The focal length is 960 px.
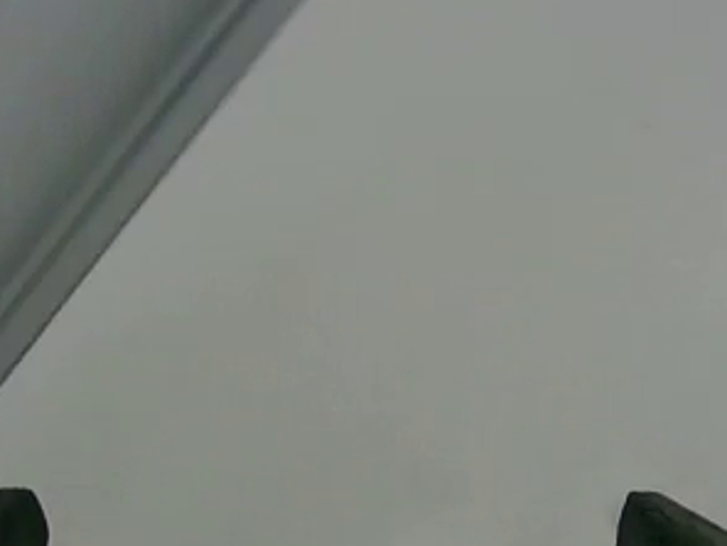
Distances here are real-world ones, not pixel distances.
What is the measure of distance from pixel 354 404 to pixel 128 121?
9.24 inches

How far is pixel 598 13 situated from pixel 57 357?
33.0 centimetres

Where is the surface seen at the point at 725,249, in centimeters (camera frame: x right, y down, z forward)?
(14.6, -0.9, 39.0)

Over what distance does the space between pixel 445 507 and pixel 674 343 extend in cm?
12.0

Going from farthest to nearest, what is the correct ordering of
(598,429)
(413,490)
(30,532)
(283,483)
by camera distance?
(283,483), (413,490), (598,429), (30,532)

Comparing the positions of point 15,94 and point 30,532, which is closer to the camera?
point 30,532

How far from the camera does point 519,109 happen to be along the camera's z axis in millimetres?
443

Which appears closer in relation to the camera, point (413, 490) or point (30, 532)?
point (30, 532)

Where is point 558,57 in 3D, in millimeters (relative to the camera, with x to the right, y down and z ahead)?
(86, -94, 441)

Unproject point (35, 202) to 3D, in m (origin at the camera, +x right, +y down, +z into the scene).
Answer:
(-0.194, -0.040, 0.578)

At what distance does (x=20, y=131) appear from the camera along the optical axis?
0.541 meters

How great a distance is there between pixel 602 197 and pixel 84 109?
0.303m

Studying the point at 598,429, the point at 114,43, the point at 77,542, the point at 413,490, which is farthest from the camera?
the point at 114,43

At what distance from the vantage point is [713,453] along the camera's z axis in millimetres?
373

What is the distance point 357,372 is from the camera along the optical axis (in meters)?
0.449

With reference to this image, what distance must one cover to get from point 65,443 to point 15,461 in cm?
3.7

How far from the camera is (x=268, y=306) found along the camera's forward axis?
47.9cm

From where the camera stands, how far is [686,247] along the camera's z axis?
15.62 inches

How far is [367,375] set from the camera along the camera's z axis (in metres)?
0.447

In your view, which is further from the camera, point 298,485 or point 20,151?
point 20,151

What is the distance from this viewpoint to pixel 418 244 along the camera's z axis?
0.450 m

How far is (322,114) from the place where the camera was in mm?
489

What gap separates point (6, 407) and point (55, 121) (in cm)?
16.3
